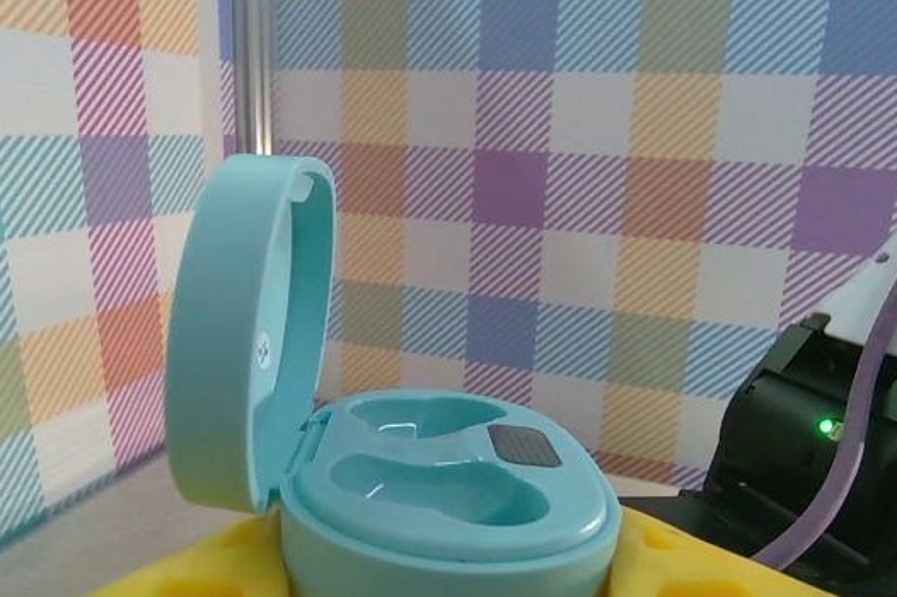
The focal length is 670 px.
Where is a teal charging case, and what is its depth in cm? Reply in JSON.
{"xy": [449, 521], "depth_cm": 6.4}
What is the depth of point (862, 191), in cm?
66.7
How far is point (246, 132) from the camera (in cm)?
85.2
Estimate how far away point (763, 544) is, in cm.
23.7
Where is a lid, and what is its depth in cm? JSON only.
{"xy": [256, 272], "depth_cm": 6.2}
